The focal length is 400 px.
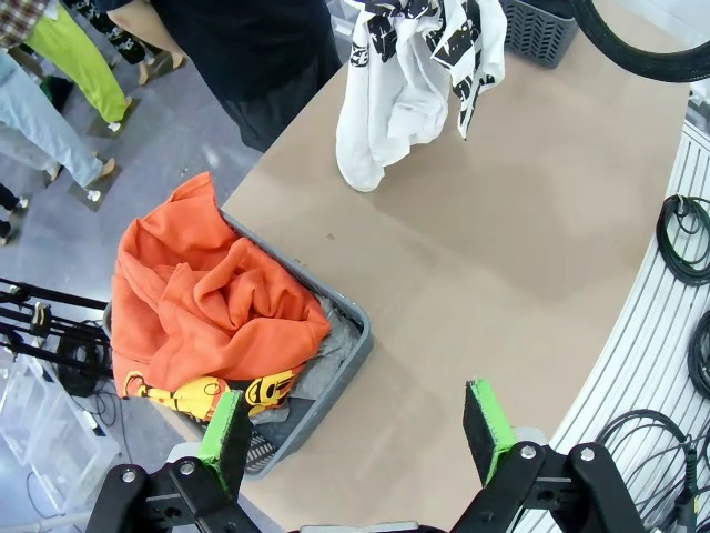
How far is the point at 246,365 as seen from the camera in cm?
40.7

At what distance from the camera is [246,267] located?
454 millimetres

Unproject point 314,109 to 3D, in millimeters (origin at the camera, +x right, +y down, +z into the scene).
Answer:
(-69, -272, 652)

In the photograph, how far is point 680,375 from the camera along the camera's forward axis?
536mm

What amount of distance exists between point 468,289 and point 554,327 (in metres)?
0.128

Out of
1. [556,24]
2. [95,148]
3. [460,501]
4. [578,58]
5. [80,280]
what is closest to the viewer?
[460,501]

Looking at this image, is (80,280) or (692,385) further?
(80,280)

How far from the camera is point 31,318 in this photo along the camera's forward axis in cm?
90.6

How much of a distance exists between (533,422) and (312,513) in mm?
314

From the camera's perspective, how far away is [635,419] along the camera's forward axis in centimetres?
53.3

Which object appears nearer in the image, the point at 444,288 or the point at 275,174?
the point at 444,288

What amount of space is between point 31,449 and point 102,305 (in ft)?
3.373

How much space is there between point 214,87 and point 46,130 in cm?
126.6

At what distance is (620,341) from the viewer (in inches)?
22.78

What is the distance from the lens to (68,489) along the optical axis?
139.1 cm

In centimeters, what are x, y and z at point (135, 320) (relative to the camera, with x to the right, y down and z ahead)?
(-25.2, 6.0, 41.4)

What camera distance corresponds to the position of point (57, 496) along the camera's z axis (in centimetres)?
130.5

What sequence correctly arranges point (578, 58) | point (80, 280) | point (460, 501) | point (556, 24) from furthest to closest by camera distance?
point (80, 280)
point (578, 58)
point (556, 24)
point (460, 501)

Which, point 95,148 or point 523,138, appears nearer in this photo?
point 523,138

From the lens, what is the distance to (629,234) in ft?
1.615

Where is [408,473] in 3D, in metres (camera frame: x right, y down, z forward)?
(0.069, 0.262, 0.463)

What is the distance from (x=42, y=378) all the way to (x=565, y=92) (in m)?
2.284

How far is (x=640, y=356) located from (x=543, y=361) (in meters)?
0.274
